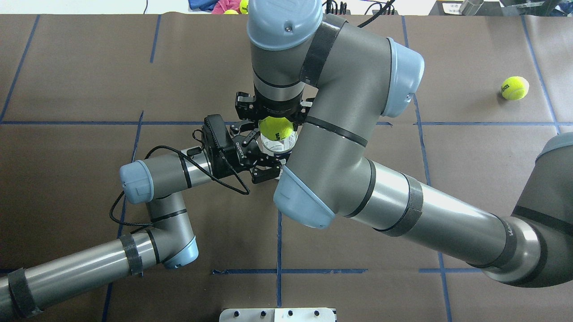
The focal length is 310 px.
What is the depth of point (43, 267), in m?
0.534
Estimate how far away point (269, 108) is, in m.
0.467
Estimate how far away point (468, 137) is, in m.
0.891
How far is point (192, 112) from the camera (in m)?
0.904
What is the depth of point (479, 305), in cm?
73.5
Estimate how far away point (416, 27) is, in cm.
102.4
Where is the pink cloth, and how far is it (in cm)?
(227, 5), 115.9 cm
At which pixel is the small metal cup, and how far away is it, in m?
(467, 7), 1.077 m
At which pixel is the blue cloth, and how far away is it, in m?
(207, 5), 1.173 m
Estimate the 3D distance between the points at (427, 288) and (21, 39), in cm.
138.6
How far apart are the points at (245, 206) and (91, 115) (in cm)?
52.7
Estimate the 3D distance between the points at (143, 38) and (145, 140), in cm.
36.2
